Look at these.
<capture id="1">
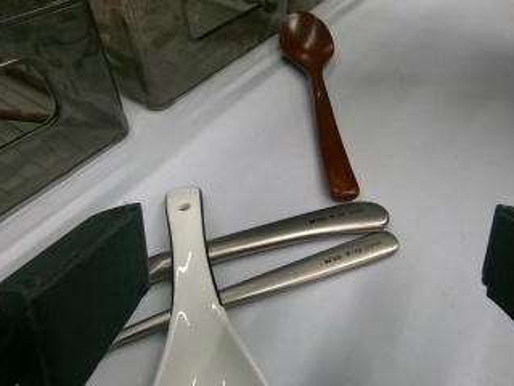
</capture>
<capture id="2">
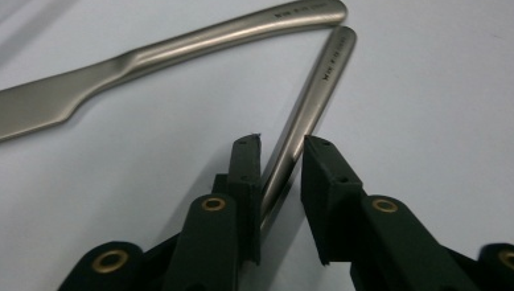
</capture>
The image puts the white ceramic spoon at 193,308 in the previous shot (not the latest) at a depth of 5 in.
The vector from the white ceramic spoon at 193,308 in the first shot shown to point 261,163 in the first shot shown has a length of 4 in.
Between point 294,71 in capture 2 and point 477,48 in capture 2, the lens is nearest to point 294,71 in capture 2.
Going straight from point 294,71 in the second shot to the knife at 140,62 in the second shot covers 3 in.
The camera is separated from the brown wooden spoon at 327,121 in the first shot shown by 8 in.
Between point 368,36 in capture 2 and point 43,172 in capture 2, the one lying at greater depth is point 368,36 in capture 2.
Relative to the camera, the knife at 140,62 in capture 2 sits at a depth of 5 in.
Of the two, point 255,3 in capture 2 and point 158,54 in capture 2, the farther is point 255,3 in capture 2.
